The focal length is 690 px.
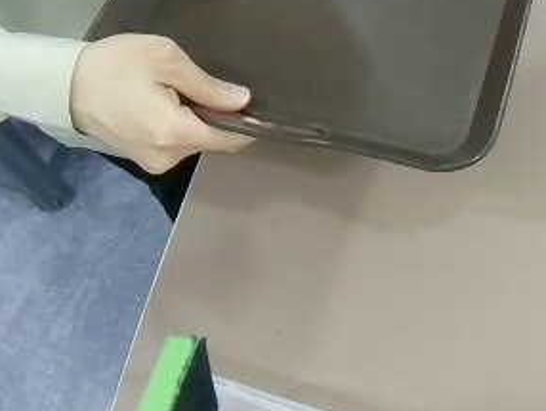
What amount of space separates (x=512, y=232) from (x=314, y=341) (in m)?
0.19

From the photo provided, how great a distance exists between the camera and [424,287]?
56.0 cm

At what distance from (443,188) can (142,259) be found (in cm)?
110.1

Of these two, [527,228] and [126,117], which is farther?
[527,228]

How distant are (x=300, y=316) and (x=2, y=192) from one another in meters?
1.35

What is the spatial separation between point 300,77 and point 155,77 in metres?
0.11

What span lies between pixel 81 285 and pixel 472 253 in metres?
1.20

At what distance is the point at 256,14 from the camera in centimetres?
48.5

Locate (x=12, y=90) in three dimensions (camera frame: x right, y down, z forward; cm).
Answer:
(-16.6, -6.8, 41.2)

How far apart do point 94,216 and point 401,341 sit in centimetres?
121.3

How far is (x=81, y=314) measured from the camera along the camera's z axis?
5.101 feet

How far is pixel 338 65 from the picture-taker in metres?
0.45

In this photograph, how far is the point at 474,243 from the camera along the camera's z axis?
0.56 m

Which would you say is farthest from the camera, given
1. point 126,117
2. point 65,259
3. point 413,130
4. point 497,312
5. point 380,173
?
point 65,259

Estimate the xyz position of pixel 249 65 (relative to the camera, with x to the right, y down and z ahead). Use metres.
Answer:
(-0.018, -0.095, 0.468)

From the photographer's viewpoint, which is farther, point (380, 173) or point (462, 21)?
point (380, 173)

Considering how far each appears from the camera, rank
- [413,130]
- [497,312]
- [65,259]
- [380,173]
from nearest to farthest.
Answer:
[413,130] → [497,312] → [380,173] → [65,259]

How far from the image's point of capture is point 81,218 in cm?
163.8

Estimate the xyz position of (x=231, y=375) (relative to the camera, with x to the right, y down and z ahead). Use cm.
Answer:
(-3.7, 14.1, 56.5)

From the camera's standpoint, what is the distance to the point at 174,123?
388 millimetres

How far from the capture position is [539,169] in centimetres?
57.5

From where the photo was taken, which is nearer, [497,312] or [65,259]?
[497,312]

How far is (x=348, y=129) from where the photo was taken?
43.1 centimetres
